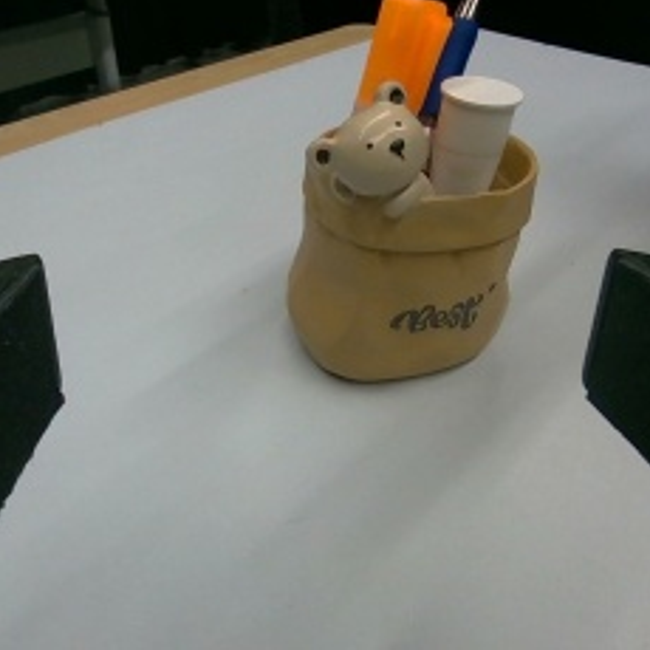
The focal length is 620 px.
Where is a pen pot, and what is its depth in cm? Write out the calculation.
Location: (399, 289)
Endpoints: (288, 292), (515, 245)
Size in the image = sqrt((515 - 288)^2 + (292 - 245)^2) = 232 px
Physical size ≈ 8.3 cm
Depth = focal length * physical size / size in the image = 620 * 8.3 / 232 = 22.2 cm
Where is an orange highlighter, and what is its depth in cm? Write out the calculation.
Location: (411, 29)
Endpoints: (372, 47), (435, 65)
Size in the image = sqrt((435 - 372)^2 + (65 - 47)^2) = 66 px
Physical size ≈ 2.2 cm
Depth = focal length * physical size / size in the image = 620 * 2.2 / 66 = 20.7 cm
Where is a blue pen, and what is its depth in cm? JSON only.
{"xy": [462, 38], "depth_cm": 22.0}
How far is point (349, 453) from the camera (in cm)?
21.0
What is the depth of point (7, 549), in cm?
18.3
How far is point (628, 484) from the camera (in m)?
0.199
